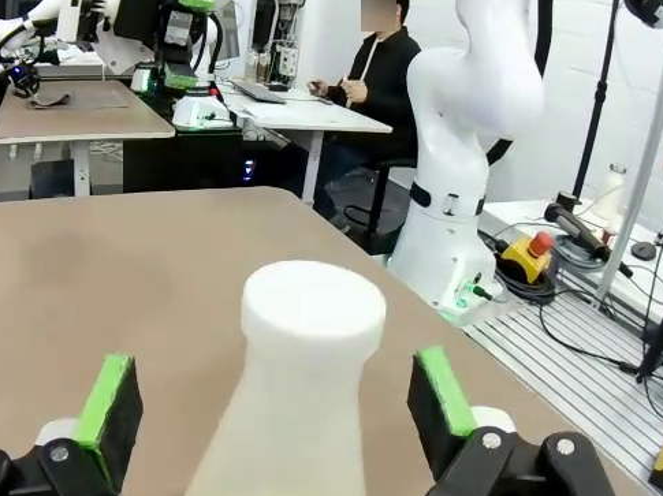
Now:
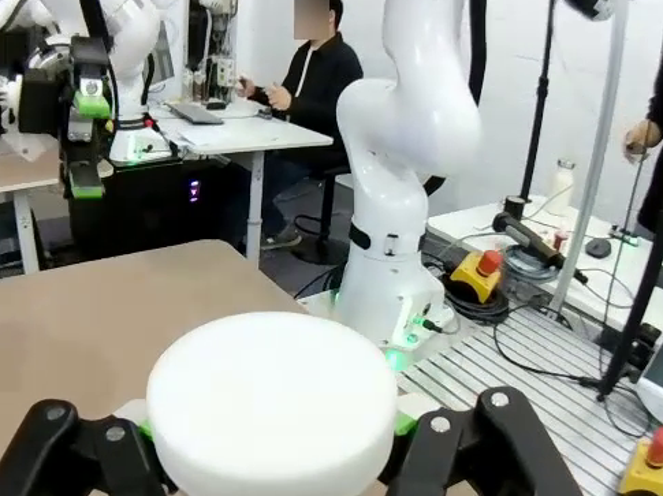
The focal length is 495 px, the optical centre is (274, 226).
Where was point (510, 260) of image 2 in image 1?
[559, 248]
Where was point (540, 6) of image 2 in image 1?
[601, 21]
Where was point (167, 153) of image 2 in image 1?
[228, 123]
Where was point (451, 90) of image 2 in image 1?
[519, 58]
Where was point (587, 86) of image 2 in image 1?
[643, 103]
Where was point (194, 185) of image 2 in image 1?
[249, 164]
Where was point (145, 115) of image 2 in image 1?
[211, 83]
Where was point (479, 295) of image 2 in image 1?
[527, 276]
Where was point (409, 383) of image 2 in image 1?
[455, 343]
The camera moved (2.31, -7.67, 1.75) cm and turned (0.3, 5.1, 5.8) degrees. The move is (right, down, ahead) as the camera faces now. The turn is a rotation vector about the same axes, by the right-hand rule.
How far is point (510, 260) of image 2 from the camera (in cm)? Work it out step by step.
Same point in image 1: (559, 248)
Lens distortion: too large to triangulate
Estimated depth ≈ 91.9 cm
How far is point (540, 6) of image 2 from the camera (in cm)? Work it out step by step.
Same point in image 1: (601, 21)
Lens distortion: too large to triangulate
Estimated depth ≈ 219.0 cm
